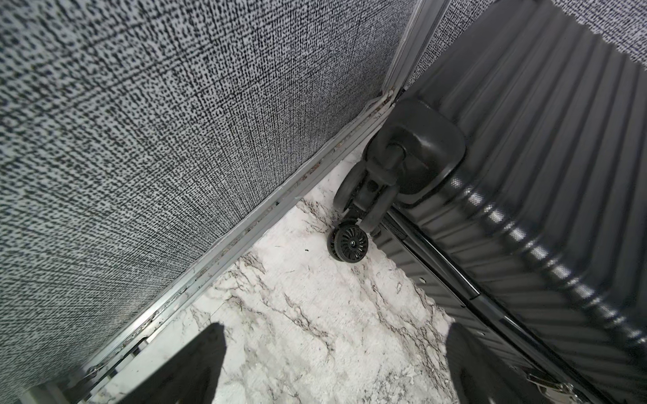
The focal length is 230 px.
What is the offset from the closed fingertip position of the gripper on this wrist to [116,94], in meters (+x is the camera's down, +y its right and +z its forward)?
(-0.113, -0.130, 0.042)

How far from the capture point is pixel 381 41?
1.220 feet

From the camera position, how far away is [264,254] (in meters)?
0.33

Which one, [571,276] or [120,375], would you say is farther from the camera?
[120,375]

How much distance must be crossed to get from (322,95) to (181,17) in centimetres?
21.5

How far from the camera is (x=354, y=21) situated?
0.925ft

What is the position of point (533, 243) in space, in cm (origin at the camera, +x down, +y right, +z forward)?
(2.9, 16.0, 17.6)

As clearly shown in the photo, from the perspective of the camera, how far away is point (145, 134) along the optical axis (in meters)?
0.17

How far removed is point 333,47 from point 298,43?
0.227 feet

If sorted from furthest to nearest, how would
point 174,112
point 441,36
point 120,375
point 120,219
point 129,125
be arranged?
point 441,36
point 120,375
point 120,219
point 174,112
point 129,125

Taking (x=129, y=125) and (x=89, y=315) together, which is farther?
(x=89, y=315)

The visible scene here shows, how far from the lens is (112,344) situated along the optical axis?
0.894ft

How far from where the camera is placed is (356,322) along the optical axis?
1.068ft

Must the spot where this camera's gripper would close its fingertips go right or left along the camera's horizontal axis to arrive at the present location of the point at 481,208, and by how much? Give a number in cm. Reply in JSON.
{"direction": "right", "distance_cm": 12.3}

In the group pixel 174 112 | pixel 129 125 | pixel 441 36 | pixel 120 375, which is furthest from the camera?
pixel 441 36

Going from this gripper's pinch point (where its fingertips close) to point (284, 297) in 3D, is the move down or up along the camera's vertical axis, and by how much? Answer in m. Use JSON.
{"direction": "down", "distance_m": 0.073}

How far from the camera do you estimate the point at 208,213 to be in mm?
292

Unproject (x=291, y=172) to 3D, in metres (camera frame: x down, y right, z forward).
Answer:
(-0.053, -0.067, 0.413)

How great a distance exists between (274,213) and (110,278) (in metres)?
0.20

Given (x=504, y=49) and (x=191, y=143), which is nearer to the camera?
(x=191, y=143)

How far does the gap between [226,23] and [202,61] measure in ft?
0.10

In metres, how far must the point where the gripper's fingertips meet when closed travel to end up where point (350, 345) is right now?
0.26

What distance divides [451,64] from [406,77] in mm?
300

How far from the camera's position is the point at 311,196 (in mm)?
377

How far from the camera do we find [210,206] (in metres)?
0.29

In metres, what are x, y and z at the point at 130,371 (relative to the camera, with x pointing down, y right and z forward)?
(0.185, -0.233, 0.266)

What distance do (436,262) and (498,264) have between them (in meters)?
0.06
